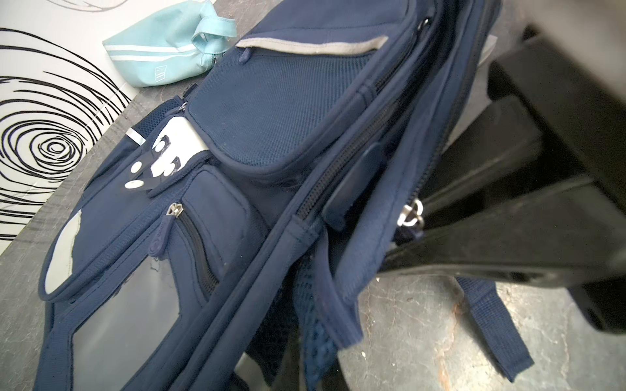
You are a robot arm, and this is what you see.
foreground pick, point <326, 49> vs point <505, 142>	point <505, 142>
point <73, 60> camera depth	37 cm
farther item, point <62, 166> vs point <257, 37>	point <62, 166>
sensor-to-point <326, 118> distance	11 cm
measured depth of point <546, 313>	17 cm
